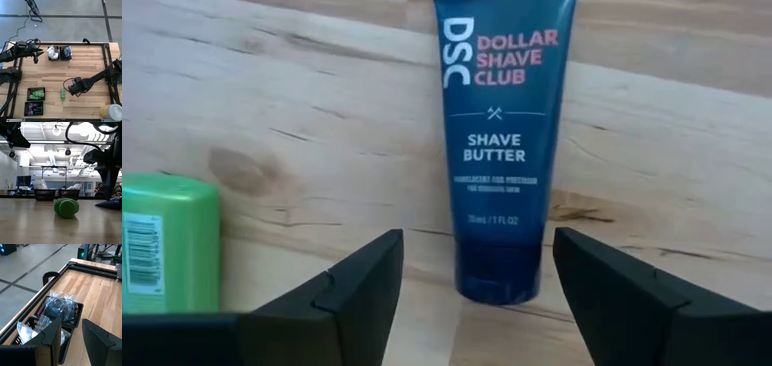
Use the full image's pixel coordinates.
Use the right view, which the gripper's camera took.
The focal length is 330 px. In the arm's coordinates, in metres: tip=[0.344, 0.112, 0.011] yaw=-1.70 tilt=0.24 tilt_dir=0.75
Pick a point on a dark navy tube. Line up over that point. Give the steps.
Dark navy tube: pixel (501, 142)
Spot straight below the gripper: (485, 239)
Gap right in the image ≈ 0.004 m
Gap up in the image ≈ 0.032 m
Image right, in the arm's axes = (cos(yaw), sin(yaw)) = (cos(-1.70), sin(-1.70)) = (-0.129, -0.992)
Image up, in the arm's axes = (-sin(yaw), cos(yaw)) = (0.992, -0.129)
Move = gap right * image right + gap up * image up = 0.004 * (-0.129, -0.992) + 0.032 * (0.992, -0.129) = (0.031, -0.008) m
Goal = tip + move = (0.344, 0.112) + (0.031, -0.008) = (0.375, 0.104) m
Distance to move = sqrt(0.031^2 + (-0.008)^2) = 0.032 m
Lined up before moving (within 0.02 m)? 0.032 >= 0.02, so no
